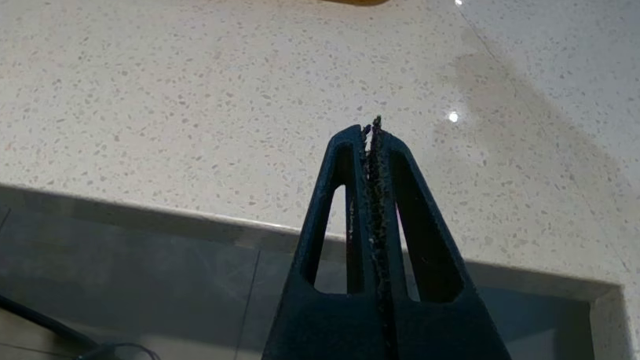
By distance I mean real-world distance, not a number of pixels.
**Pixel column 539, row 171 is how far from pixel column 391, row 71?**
Approximately 12.0 cm

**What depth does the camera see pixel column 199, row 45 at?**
Approximately 35.0 cm

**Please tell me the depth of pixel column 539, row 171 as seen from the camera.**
Approximately 32.3 cm

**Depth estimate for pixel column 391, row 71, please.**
Approximately 35.5 cm

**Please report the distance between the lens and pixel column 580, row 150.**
Approximately 33.4 cm

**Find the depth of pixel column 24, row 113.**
Approximately 31.5 cm

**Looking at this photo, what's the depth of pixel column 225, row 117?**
Approximately 32.2 cm

